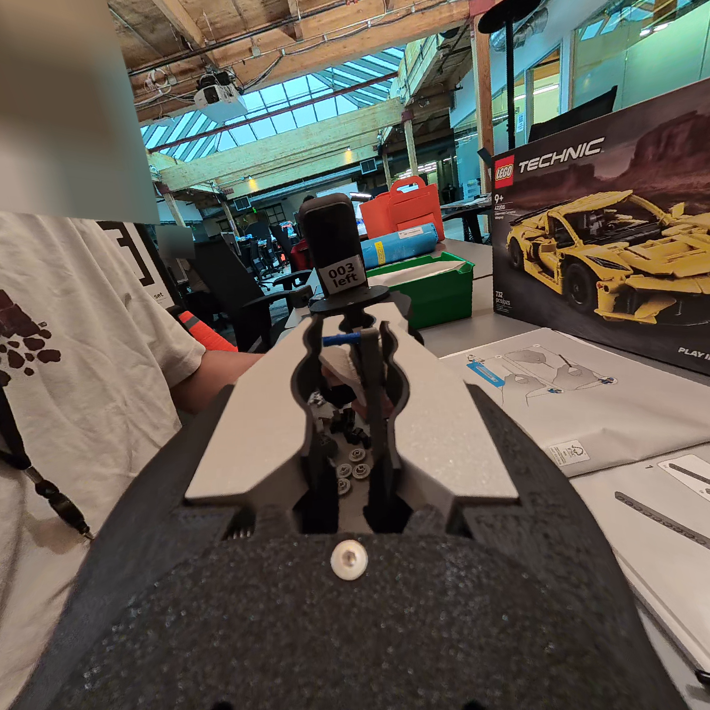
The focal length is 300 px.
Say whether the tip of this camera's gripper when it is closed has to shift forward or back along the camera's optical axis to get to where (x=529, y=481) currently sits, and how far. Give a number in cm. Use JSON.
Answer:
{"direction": "back", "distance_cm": 8.6}

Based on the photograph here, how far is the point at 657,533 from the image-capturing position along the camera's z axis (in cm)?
19.4

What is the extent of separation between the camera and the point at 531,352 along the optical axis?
425mm

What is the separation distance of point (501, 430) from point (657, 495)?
0.239 m

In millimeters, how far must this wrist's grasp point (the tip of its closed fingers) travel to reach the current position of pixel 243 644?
125

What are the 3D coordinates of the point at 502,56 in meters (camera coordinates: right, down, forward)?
(2.394, -4.844, 4.827)

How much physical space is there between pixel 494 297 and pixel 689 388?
0.315 meters

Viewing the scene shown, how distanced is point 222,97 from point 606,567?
522.9 cm

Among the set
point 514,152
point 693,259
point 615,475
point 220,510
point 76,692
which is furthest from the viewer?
point 514,152

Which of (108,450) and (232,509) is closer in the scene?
(232,509)

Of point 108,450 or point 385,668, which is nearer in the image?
point 385,668

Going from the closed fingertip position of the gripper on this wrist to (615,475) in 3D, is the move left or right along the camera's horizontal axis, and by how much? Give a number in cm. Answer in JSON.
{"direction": "right", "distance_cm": 20.6}

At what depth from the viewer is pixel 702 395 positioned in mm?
274

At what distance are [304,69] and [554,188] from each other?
17.681 feet

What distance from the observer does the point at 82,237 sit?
0.331 metres

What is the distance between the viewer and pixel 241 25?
3.837 metres

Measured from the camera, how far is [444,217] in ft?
5.006

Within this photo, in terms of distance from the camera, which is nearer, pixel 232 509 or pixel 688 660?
pixel 232 509

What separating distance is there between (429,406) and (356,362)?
2.92 inches

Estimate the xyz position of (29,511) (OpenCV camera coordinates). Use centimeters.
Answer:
(-26.0, 12.5, 23.8)

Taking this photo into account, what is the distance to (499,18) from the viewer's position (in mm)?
2116

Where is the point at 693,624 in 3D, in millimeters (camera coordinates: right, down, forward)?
(176, 140, 155)

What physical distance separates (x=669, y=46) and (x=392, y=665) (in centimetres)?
567.2

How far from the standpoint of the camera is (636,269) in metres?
0.332

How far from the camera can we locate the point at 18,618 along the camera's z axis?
8.58 inches

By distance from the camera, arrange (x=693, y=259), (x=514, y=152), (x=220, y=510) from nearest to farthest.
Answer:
(x=220, y=510) < (x=693, y=259) < (x=514, y=152)

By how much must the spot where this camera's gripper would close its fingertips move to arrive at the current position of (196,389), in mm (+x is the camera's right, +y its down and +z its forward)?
(-232, 66, 284)
